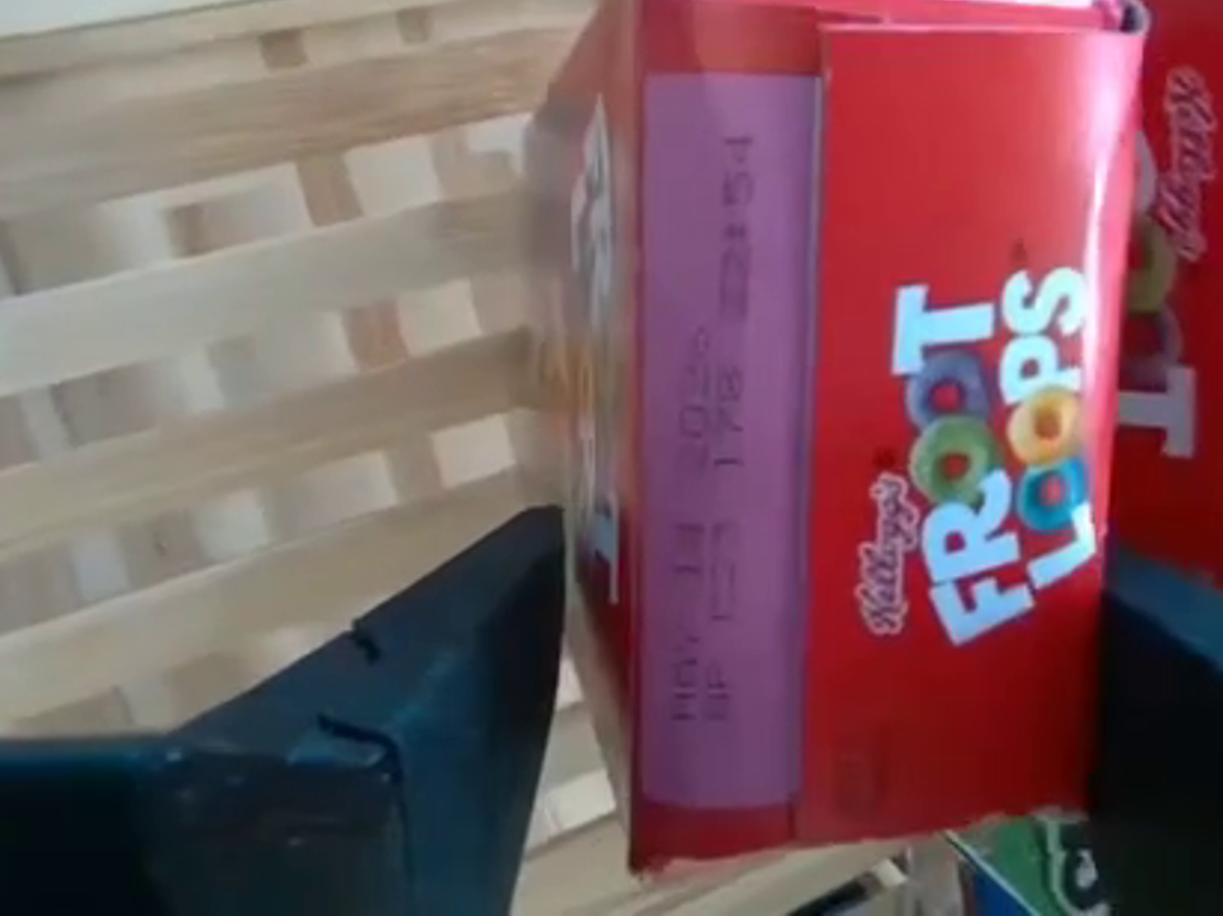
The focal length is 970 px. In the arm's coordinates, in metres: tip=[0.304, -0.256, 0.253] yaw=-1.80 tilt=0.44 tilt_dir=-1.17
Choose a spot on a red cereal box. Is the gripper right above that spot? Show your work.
Red cereal box: at (831, 147)
Where the gripper would land: (802, 546)
Gap right in the image ≈ -0.013 m (measured in the arm's xy plane; from this camera angle, the point appears right of the landing spot)
Gap up in the image ≈ 0.039 m
Image right, in the arm's axes = (cos(yaw), sin(yaw)) = (cos(-1.80), sin(-1.80)) = (-0.227, -0.974)
Image up, in the arm's axes = (-sin(yaw), cos(yaw)) = (0.974, -0.227)
Move = gap right × image right + gap up × image up = -0.013 × (-0.227, -0.974) + 0.039 × (0.974, -0.227) = (0.041, 0.004) m
Goal = tip + move = (0.304, -0.256) + (0.041, 0.004) = (0.345, -0.252) m
Length of the move = √(0.041² + 0.004²) = 0.041 m
Lined up (within 0.02 m)? 0.041 ≥ 0.02, so no
